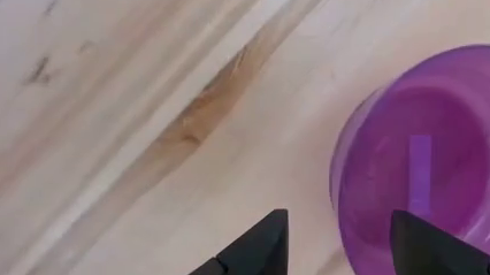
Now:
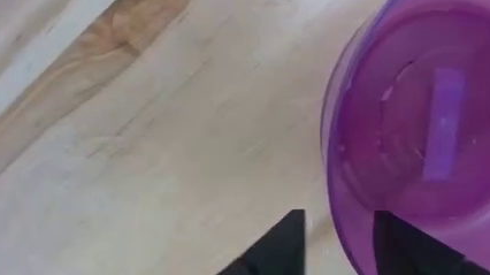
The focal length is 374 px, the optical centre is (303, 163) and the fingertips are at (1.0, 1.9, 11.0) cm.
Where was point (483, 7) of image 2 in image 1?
[444, 90]
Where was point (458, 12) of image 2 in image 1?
[427, 94]
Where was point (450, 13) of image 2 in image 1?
[422, 95]
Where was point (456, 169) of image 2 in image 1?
[432, 208]
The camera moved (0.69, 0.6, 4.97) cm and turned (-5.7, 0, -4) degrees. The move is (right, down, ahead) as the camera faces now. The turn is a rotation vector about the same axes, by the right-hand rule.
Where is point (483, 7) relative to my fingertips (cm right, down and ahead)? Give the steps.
Match in image 1: (444, 90)
Lens distortion: small
With the camera's turn undone = (444, 90) rotated by (5.7, 0, 4) degrees = (454, 61)
Parallax in y = 61 - 7 = 54 px
Pixels from centre = 61 - 163 = -102 px
Depth = (focal length × move down - pixels from centre × move ahead) / parallax = (374 × 0.6 - (-102) × 4.97) / 54 = (224.4 - (-506.94)) / 54 = 731.34 / 54 = 13.5 cm
Right of the camera = (x - centre x) × depth / focal length = (483 - 303) × 13.5 / 374 = 6.5 cm
Down from the camera = (y - centre y) × depth / focal length = (7 - 163) × 13.5 / 374 = -5.6 cm
Offset = (right, down, depth) - fingertips = (6.5, -5.6, 13.5) - (1.0, 1.9, 11.0) = (5.5, -7.5, 2.5) cm
Would closing now pinch that exact spot? no
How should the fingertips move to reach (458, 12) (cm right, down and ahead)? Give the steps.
Match in image 1: (427, 94)
Lens distortion: small
With the camera's turn undone = (427, 94) rotated by (5.7, 0, 4) degrees = (436, 64)
Parallax in y = 64 - 12 = 52 px
Pixels from centre = 64 - 163 = -99 px
Depth = (focal length × move down - pixels from centre × move ahead) / parallax = (374 × 0.6 - (-99) × 4.97) / 52 = (224.4 - (-492.03)) / 52 = 716.43 / 52 = 13.8 cm
Right of the camera ≈ 5.8 cm
Down from the camera ≈ -5.7 cm
Offset = (right, down, depth) - fingertips = (5.8, -5.7, 13.8) - (1.0, 1.9, 11.0) = (4.8, -7.6, 2.8) cm
Would closing now pinch that exact spot? no
